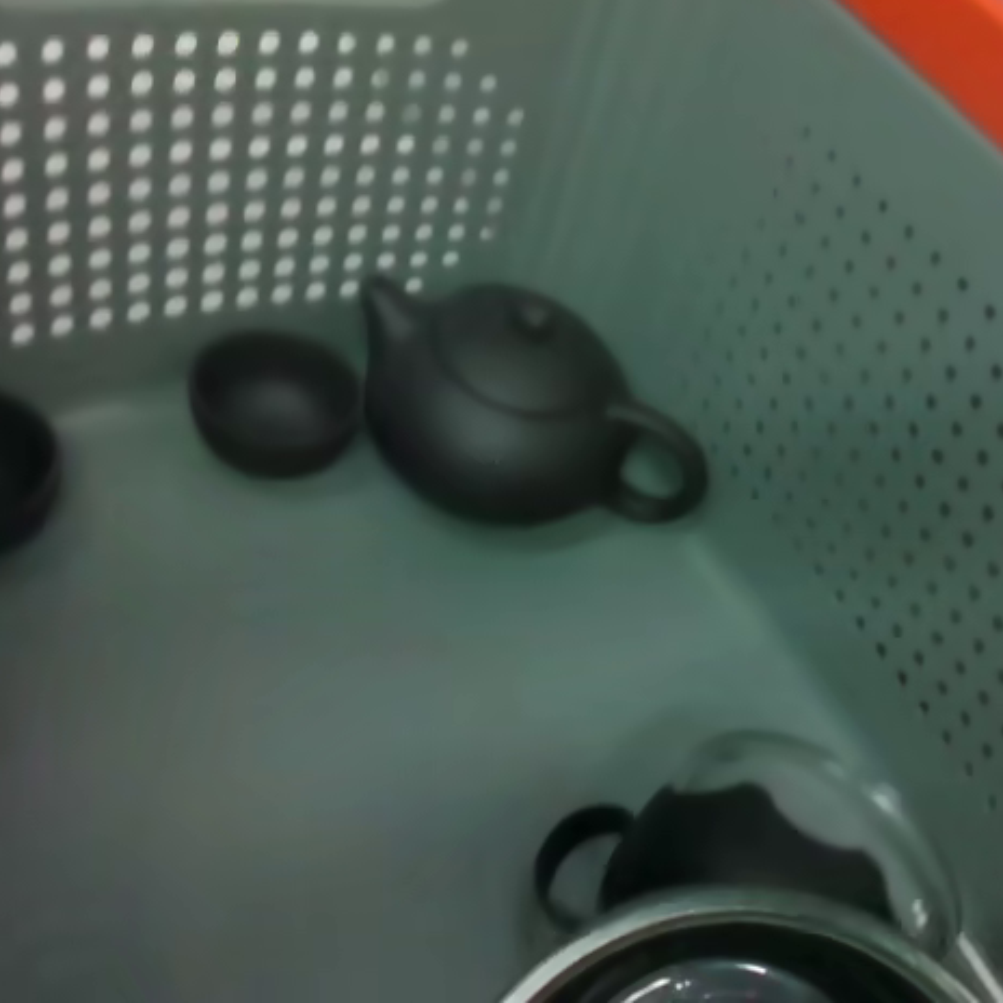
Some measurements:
From the image, the width of the small black cup near <275, 403> is estimated at 46 mm.
The small black cup near <275, 403> is at a depth of 382 mm.
The direct distance between the black teapot near <509, 409> and the small black cup near <275, 403> works out to 70 mm.
